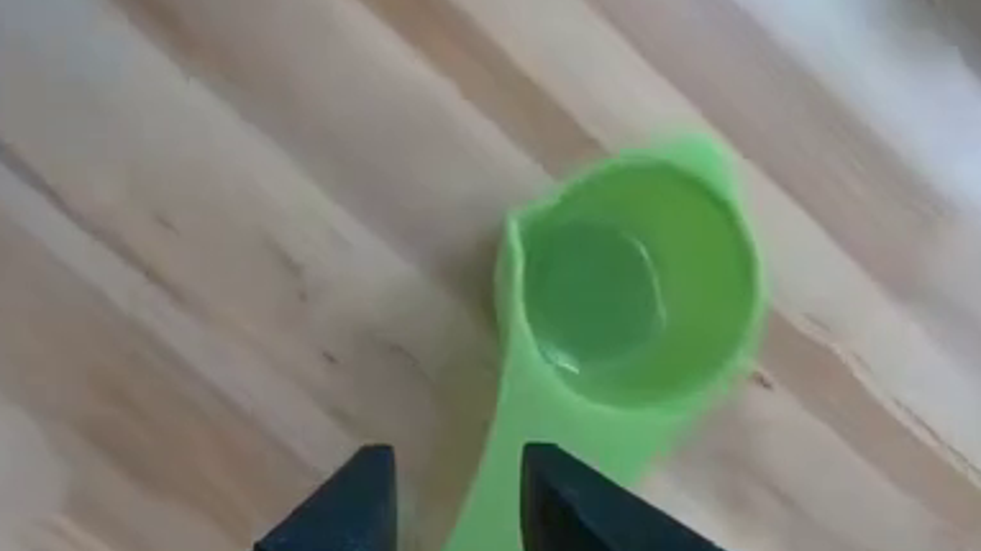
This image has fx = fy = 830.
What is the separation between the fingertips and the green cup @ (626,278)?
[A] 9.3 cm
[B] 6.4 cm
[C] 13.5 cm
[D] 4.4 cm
C
